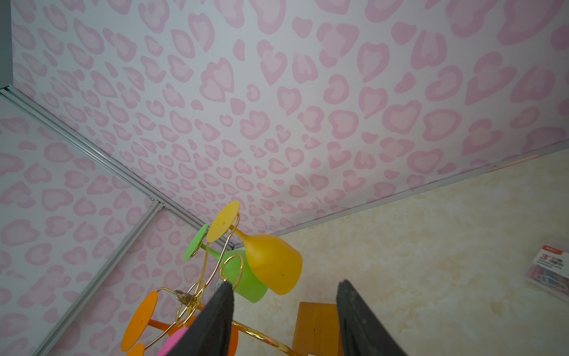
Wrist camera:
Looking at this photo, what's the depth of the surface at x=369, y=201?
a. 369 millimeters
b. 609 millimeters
b

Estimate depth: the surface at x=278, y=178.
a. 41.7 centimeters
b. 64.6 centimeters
b

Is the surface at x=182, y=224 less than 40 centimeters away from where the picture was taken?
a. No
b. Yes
a

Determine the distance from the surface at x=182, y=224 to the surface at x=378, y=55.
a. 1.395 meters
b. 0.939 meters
b

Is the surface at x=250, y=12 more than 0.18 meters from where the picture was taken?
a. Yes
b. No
a

